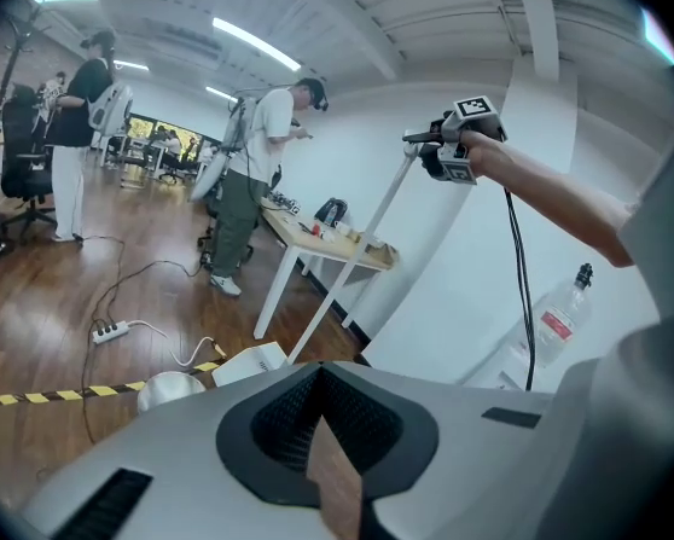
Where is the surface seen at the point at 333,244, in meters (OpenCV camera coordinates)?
(-0.019, -0.169, 1.201)

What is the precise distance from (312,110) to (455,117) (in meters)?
4.01

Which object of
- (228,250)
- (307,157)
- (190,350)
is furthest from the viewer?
(307,157)

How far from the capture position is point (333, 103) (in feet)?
8.05

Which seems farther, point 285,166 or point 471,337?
point 285,166

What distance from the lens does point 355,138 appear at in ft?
6.72

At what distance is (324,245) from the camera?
3.443ft

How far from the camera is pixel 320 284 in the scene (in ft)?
7.17

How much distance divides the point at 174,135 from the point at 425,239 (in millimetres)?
5052

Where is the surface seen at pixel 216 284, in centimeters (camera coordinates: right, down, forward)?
(-96.9, 12.3, 129.9)

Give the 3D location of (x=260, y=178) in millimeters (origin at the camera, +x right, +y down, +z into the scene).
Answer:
(-517, -630, 1099)

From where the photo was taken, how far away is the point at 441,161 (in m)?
0.28

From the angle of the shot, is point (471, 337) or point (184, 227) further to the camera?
point (184, 227)

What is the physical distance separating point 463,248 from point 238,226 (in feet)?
4.93

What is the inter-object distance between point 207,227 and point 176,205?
0.79 m

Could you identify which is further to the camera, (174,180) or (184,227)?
(174,180)

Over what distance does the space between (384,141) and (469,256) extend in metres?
1.56

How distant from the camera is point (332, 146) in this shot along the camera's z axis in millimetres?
2349

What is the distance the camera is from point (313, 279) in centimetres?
228.0

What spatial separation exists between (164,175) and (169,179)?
149 mm

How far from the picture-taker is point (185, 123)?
2978 millimetres

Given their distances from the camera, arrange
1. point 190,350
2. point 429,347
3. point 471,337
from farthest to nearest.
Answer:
point 429,347
point 471,337
point 190,350

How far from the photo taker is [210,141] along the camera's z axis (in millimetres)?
3405
